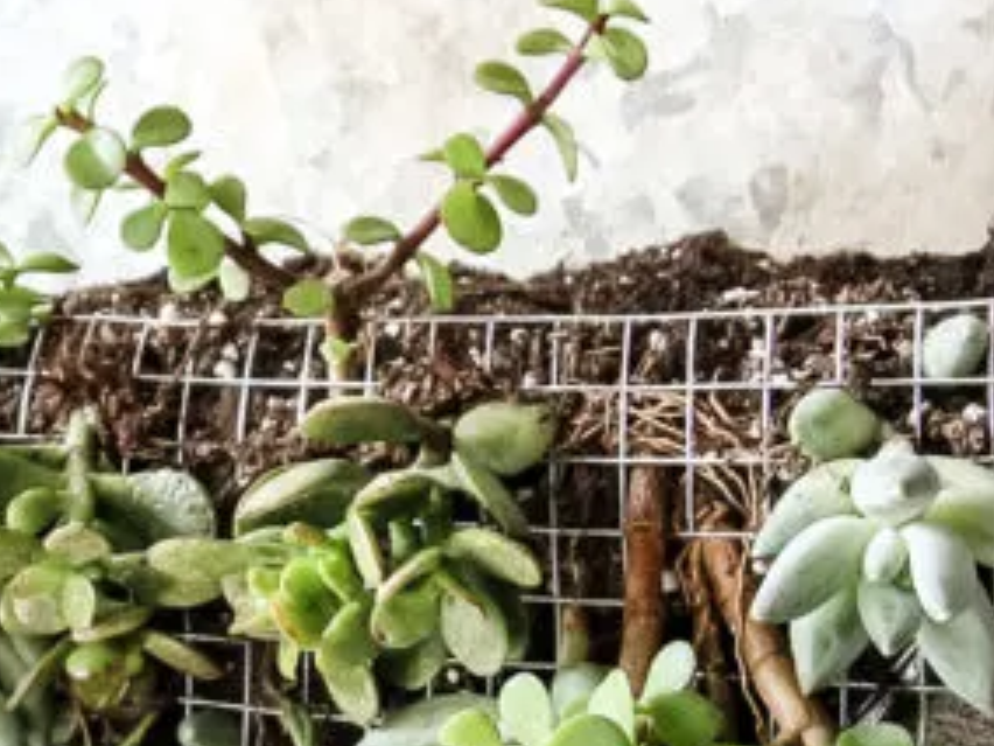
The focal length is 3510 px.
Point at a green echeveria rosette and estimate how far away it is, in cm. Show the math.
Location: (386, 551)
Opposite edges: (239, 632), (554, 439)
Size in pixels = sqrt((554 - 239)^2 + (632 - 439)^2) = 369 px
Physical size: about 7.2 cm
Depth = focal length * physical size / size in pixels = 3510 * 7.2 / 369 = 68.5 cm
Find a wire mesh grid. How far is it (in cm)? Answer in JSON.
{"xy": [253, 418], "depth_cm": 73.2}
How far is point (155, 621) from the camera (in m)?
0.729
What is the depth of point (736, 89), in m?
0.810
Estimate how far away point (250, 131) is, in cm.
87.2
